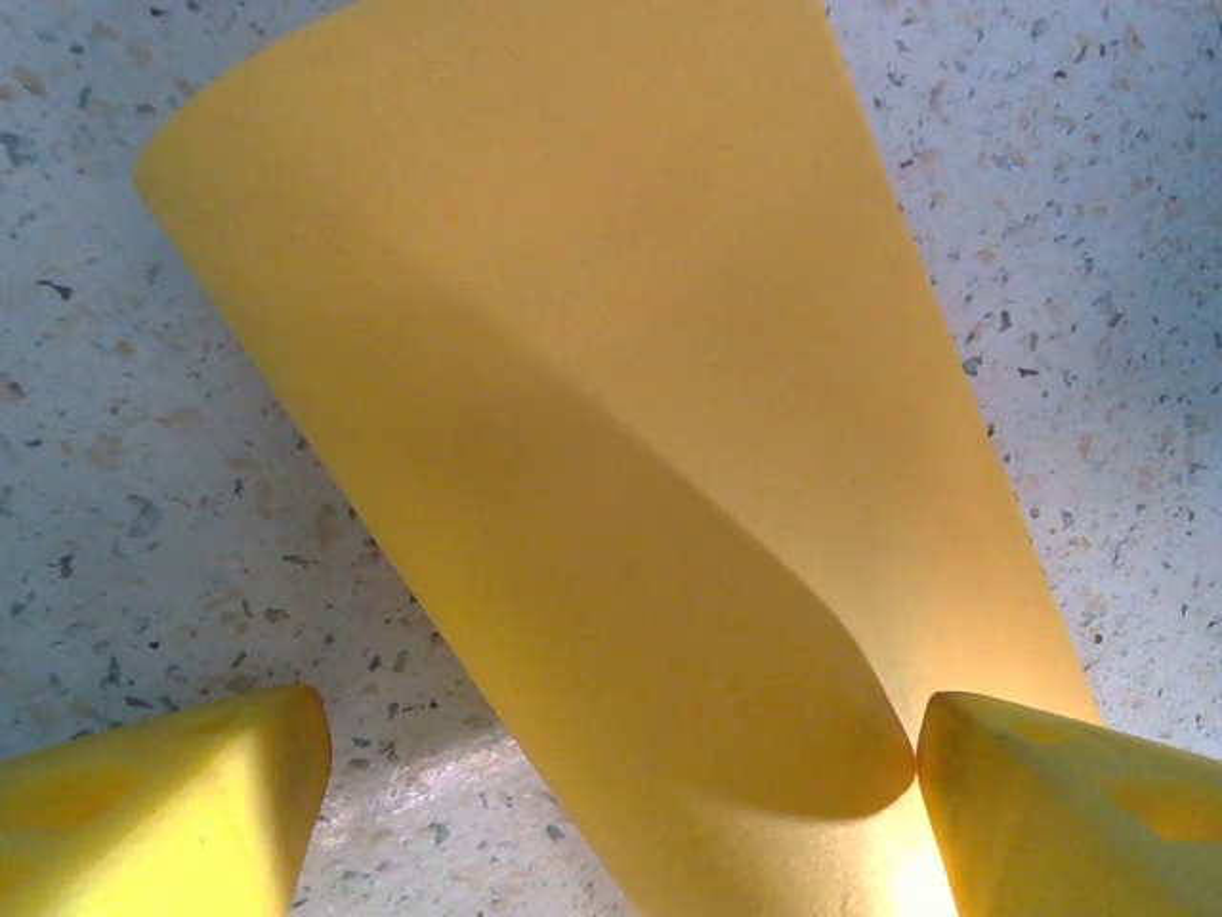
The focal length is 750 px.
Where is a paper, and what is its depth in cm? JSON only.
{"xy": [611, 423], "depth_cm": 9.4}
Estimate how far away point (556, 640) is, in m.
0.096
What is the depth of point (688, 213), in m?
0.092
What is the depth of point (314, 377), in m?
0.088
